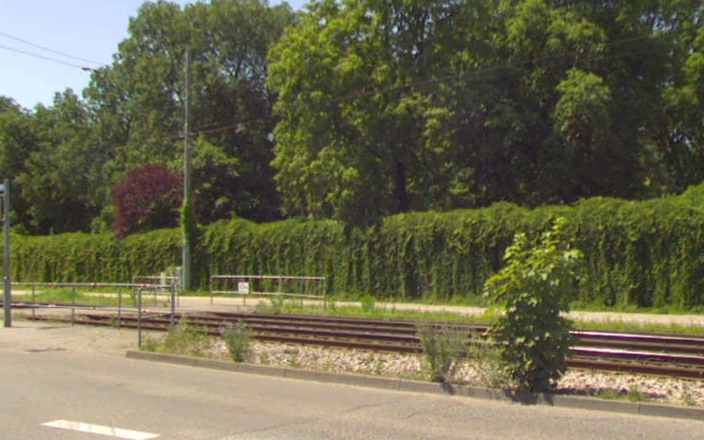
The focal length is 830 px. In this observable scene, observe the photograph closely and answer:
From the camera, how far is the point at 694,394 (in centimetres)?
849

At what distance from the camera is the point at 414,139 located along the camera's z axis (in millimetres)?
31150

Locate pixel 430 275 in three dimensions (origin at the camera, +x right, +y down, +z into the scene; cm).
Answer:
(262, 178, 2744)

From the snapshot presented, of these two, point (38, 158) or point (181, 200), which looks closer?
point (181, 200)

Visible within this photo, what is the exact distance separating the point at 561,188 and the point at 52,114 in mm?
47219

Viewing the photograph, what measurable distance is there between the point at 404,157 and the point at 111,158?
95.8ft

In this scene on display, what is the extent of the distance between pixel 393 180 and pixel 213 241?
804cm

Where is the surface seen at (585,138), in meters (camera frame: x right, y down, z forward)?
(9.13, -3.11, 32.07)

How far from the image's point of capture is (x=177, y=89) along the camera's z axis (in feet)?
144

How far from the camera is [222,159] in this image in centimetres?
4117

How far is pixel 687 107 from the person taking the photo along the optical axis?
1577 inches

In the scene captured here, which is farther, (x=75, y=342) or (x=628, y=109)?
(x=628, y=109)

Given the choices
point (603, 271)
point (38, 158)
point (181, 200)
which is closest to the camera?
point (603, 271)

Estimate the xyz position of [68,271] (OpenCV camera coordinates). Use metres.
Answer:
(-14.73, 2.67, 43.81)

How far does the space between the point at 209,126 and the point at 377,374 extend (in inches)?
1493

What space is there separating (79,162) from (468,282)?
35712 mm

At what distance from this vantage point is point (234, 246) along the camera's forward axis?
34456 mm

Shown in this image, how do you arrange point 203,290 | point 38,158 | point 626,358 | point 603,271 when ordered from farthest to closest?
1. point 38,158
2. point 203,290
3. point 603,271
4. point 626,358

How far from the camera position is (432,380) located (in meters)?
9.83

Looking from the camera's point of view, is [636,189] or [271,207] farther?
[271,207]

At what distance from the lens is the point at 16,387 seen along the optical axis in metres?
10.4

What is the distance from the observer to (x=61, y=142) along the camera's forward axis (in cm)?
5793

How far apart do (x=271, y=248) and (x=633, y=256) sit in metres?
15.1
